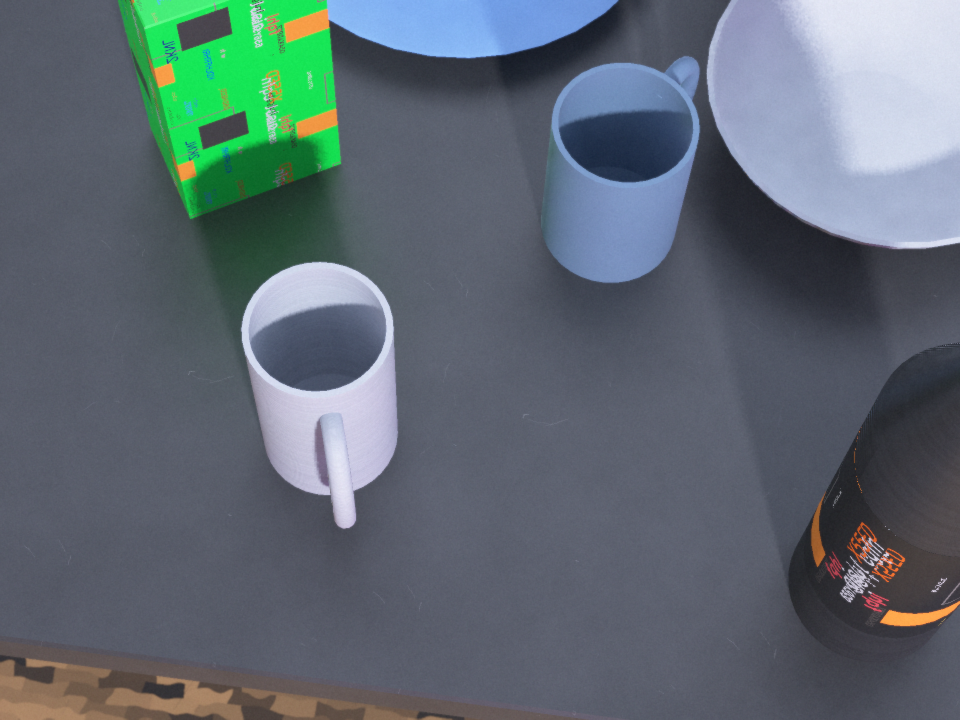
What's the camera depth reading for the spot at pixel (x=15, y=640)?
The spot at pixel (x=15, y=640) sits about 0.841 m away.
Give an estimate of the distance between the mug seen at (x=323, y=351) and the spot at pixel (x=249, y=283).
It comes to 0.074 m.
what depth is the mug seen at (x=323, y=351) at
Roughly 0.875 m.
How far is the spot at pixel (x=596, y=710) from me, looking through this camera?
Looks like 0.833 m.
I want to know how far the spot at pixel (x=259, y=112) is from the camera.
0.881 m, roughly.
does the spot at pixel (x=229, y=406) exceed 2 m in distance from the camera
nope
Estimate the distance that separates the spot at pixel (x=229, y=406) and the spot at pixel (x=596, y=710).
~0.234 m
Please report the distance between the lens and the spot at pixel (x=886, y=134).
0.967 m from the camera.
